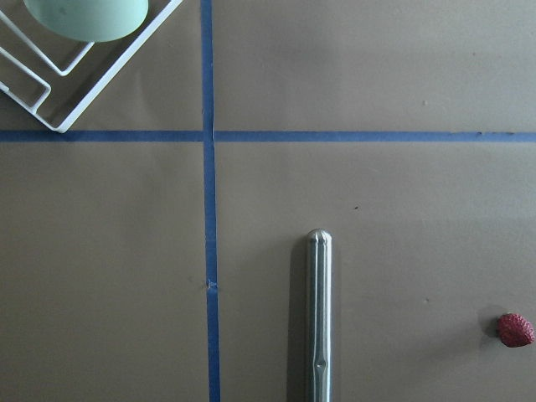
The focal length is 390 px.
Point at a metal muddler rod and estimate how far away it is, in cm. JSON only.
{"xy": [319, 239], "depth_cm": 34.6}
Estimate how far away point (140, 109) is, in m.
0.338
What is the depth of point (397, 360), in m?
0.374
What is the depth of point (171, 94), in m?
0.341
